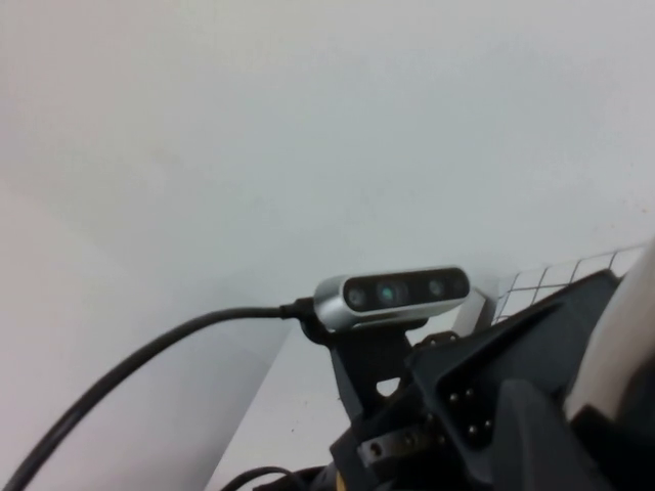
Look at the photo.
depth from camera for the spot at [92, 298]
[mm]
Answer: 1242mm.
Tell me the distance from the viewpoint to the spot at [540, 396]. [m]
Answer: 0.106m.
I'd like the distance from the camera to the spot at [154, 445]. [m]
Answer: 1.338m.
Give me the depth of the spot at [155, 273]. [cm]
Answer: 125.1cm.
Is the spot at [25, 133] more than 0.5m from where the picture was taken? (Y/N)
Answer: Y.
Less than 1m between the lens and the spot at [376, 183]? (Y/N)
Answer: Y.
